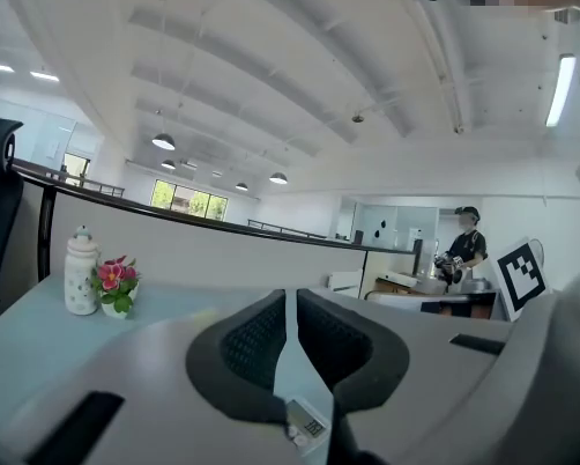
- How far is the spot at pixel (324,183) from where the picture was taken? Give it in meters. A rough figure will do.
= 4.81
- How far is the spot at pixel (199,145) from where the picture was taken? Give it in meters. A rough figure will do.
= 5.02
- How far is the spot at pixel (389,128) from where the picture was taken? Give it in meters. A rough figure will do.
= 3.11
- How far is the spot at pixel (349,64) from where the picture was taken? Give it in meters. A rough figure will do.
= 1.74
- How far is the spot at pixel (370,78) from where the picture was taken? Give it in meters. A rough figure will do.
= 2.00
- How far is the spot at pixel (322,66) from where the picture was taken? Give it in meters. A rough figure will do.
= 2.00
